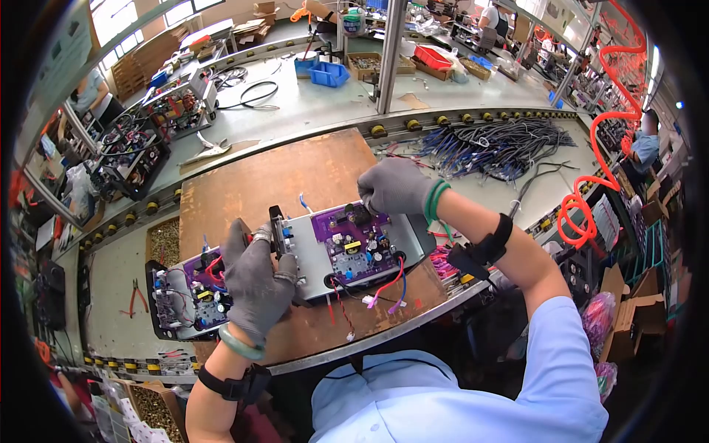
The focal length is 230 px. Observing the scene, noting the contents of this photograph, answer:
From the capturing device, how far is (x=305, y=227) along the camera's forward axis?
40.2 cm

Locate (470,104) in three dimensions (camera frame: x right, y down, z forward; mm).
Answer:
(546, -510, 840)

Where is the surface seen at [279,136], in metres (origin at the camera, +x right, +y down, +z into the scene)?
(-0.233, -0.257, 0.679)

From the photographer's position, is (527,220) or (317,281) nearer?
(317,281)

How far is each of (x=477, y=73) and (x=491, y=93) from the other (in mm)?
154

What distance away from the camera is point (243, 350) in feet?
0.693

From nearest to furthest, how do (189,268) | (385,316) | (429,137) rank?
(189,268), (385,316), (429,137)

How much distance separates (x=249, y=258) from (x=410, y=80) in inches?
39.78

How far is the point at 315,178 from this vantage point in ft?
2.002

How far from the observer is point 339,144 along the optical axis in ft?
2.210

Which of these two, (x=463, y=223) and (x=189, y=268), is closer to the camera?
(x=463, y=223)

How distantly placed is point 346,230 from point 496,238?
236mm

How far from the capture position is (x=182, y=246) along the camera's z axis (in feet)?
1.688

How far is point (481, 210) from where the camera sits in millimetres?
256

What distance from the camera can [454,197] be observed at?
0.270m

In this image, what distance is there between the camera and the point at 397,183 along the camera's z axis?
291mm

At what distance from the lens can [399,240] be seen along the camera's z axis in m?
0.400

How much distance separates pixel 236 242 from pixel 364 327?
30.8 centimetres

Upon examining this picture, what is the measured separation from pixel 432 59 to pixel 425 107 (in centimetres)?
36.0

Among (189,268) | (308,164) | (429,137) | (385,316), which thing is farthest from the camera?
(429,137)

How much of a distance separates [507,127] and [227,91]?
1363 millimetres

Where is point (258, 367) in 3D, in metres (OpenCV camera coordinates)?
(-0.140, 0.228, 0.263)

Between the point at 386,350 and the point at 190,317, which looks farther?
the point at 386,350
